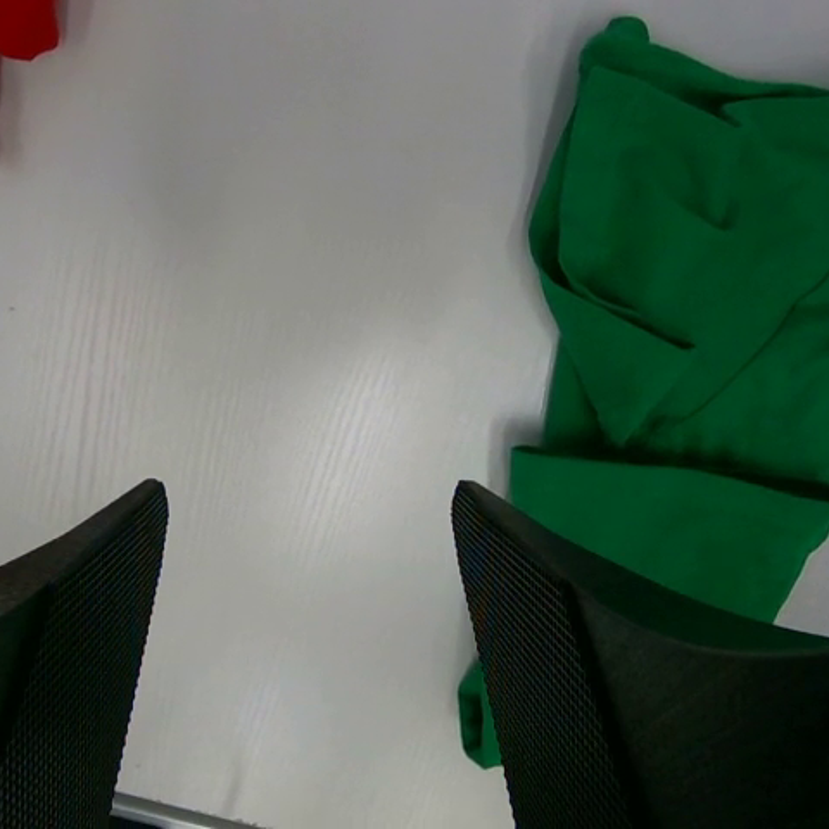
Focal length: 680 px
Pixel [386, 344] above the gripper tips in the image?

Yes.

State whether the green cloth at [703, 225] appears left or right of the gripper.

Right.

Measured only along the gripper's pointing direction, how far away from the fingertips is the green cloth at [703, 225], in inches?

6.7 in ahead.

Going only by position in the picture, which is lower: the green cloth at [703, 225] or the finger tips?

In the picture, the finger tips appear lower than the green cloth at [703, 225].

